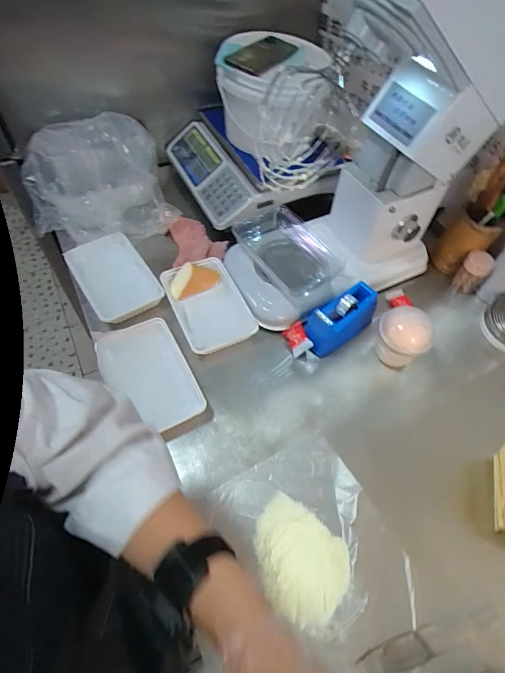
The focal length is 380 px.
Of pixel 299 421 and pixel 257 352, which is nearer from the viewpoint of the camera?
pixel 299 421

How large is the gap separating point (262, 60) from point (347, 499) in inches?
30.90

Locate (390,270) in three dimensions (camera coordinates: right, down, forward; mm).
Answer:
(280, -134, 780)

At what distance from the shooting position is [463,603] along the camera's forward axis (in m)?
0.51

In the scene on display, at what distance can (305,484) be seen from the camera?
22.82 inches

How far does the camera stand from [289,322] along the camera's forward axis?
2.347 ft

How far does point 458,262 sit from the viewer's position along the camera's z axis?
79.9cm

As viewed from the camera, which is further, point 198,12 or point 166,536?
point 198,12

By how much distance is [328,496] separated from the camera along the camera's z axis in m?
0.57

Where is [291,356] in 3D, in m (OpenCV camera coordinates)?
(0.072, 0.036, 0.705)

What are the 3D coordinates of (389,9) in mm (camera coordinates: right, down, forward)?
(156, -371, 435)

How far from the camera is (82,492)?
0.30 meters

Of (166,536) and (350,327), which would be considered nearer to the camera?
(166,536)

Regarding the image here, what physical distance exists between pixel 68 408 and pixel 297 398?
1.371 feet

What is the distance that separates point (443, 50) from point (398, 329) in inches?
14.81

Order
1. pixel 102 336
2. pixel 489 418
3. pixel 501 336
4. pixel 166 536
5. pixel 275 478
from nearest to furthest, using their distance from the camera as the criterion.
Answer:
pixel 166 536, pixel 275 478, pixel 102 336, pixel 501 336, pixel 489 418

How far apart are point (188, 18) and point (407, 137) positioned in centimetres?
58.3

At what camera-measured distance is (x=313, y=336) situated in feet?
2.27

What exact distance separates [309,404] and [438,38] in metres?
0.52

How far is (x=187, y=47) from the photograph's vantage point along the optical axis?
3.054 ft

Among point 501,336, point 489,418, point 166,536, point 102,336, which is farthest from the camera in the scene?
point 489,418

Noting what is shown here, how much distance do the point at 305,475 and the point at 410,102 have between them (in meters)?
0.60

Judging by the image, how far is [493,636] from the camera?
0.48 meters
